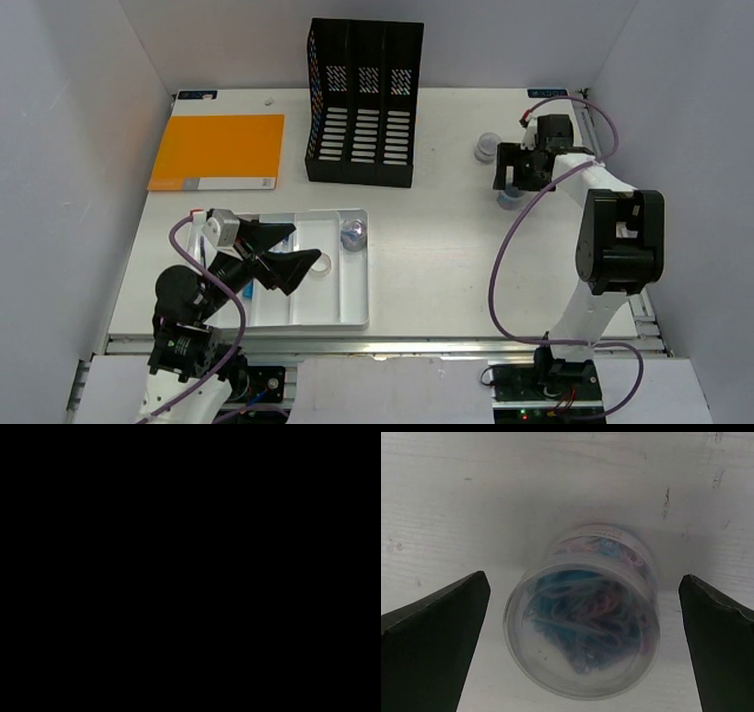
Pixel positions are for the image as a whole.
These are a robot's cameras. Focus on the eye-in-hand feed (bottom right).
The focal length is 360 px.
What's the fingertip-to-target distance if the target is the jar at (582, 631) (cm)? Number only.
2.1
